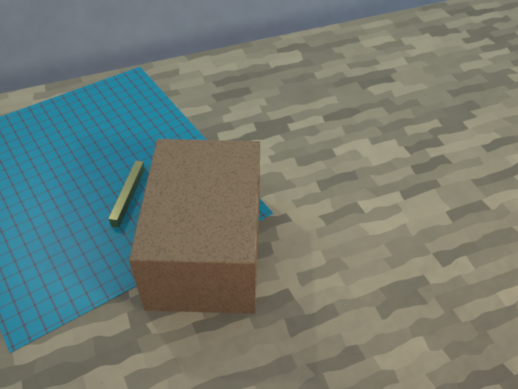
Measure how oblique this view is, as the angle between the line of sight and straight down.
42 deg
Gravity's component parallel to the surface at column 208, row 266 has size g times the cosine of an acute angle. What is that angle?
0 deg
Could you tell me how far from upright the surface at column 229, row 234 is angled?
90 deg
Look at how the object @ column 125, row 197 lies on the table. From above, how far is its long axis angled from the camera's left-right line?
80 deg
